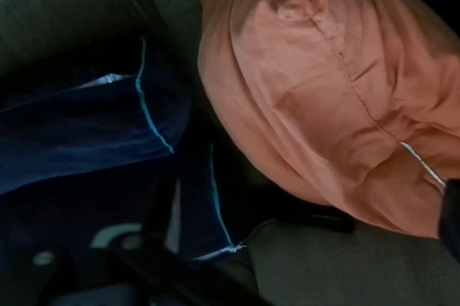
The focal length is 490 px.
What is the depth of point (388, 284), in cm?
59.9
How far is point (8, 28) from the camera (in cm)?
69.4
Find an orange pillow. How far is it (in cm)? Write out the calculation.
Position in the image: (347, 87)
Opposite edges: (244, 153), (455, 35)
Span in pixels = sqrt((455 - 244)^2 + (153 - 35)^2) = 242 px
Actual span: about 25.1 cm
Distance = focal length * actual span / span in pixels = 490 * 25.1 / 242 = 50.8 cm
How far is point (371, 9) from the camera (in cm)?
40.2
